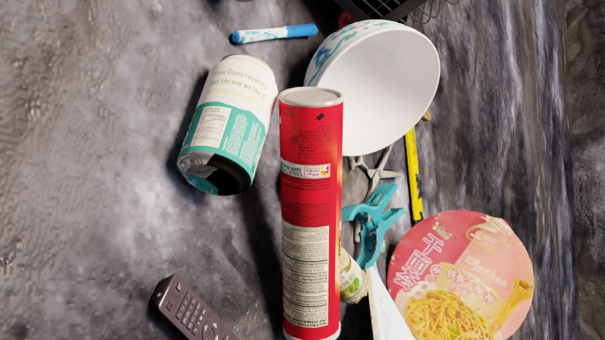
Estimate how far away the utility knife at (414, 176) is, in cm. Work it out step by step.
Edges: (409, 130), (418, 222)
True span across the line of sight ~ 12.6 cm
Span in pixels = sqrt((418 - 409)**2 + (222 - 130)**2) = 92 px
Focal length ~ 690 px
Distance from the camera = focal length * true span / span in pixels = 690 * 12.6 / 92 = 94.5 cm
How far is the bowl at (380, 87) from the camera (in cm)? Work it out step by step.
Edges: (304, 86), (410, 27)
True span across the line of sight ~ 12.1 cm
Span in pixels = sqrt((410 - 304)**2 + (86 - 27)**2) = 121 px
Distance from the camera = focal length * true span / span in pixels = 690 * 12.1 / 121 = 69.0 cm
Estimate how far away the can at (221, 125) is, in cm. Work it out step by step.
Edges: (248, 54), (207, 193)
True span across the line of sight ~ 10.8 cm
Span in pixels = sqrt((248 - 207)**2 + (193 - 54)**2) = 145 px
Distance from the camera = focal length * true span / span in pixels = 690 * 10.8 / 145 = 51.4 cm
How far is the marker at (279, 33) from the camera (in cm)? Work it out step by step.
Edges: (229, 38), (318, 29)
True span across the line of sight ~ 8.1 cm
Span in pixels = sqrt((318 - 229)**2 + (38 - 29)**2) = 89 px
Distance from the camera = focal length * true span / span in pixels = 690 * 8.1 / 89 = 62.8 cm
